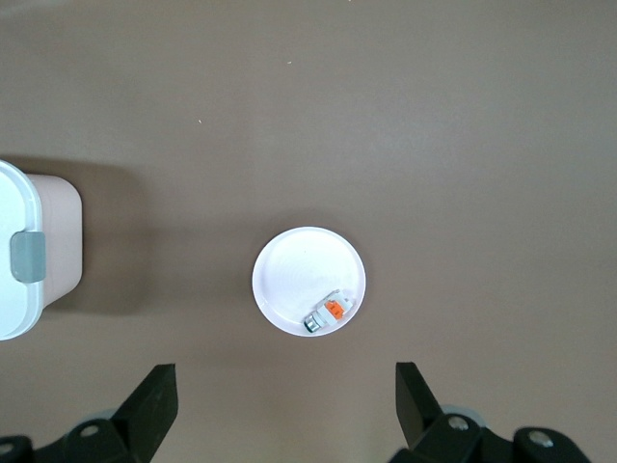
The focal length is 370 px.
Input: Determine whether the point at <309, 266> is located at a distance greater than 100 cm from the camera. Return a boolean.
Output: false
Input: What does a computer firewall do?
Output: Filters network traffic
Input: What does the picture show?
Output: It shows a white plate holding a small white and orange item, with part of a lidded container to the left and black gripper fingers below.
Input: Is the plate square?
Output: No, the plate is round.
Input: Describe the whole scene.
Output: A round white plate sits on a plain grey-brown surface, with a small white and orange item near its lower edge. A white container with a pale blue-green lid and a grey latch is partly visible on the left. Two black gripper fingers reach in from the bottom corners.
